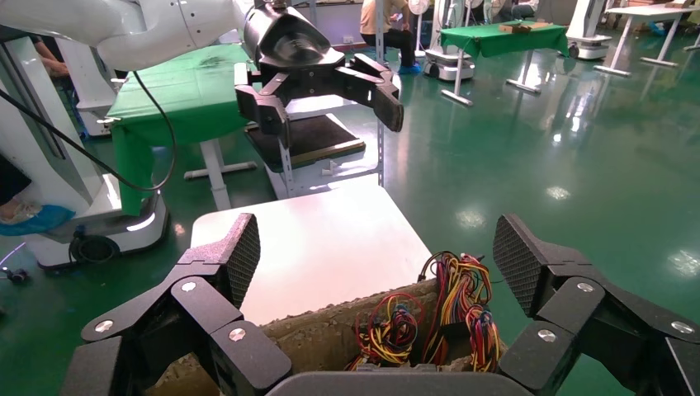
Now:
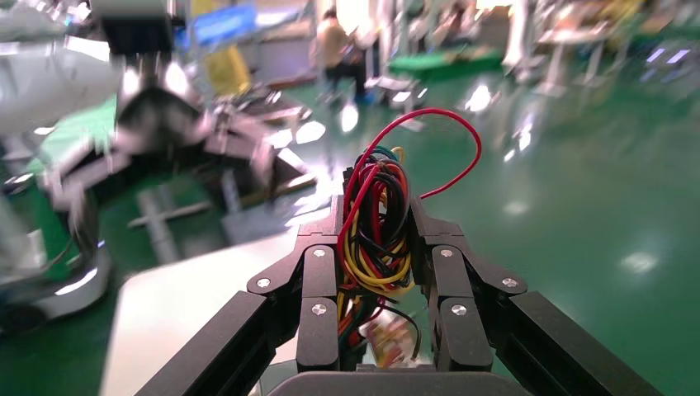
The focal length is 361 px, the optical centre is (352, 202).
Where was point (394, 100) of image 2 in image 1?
[446, 69]
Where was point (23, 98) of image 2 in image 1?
[151, 34]
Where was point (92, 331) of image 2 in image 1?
[152, 268]
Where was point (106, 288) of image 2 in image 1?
[163, 233]
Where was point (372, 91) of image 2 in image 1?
[420, 61]
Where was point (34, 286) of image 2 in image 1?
[107, 222]
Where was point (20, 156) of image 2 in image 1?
[87, 105]
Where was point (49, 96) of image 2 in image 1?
[171, 33]
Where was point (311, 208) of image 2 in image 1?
[357, 172]
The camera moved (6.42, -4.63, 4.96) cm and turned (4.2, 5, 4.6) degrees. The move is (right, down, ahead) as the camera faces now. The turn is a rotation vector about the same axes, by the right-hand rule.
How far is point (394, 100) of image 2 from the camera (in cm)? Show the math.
Match in image 1: (446, 69)
Lens distortion: small
Without the rotation = (446, 69) rotated by (-4.2, -5, -4.6) degrees = (402, 95)
Shift in x = 402 - 394 = 8 px, too small to triangulate
Depth by eye ≈ 485.6 cm
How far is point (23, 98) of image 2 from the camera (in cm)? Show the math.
Match in image 1: (151, 34)
Lens distortion: small
Without the rotation = (151, 34) rotated by (-4.2, -5, -4.6) degrees = (102, 75)
Shift in x = 102 - 23 = 79 px
Pixels from centre = 102 - 352 = -250 px
Depth = (focal length × move right - pixels from centre × move ahead) / shift = (361 × 6.42 - (-250) × 4.96) / 79 = (2317.62 - (-1240)) / 79 = 3557.62 / 79 = 45.0 cm
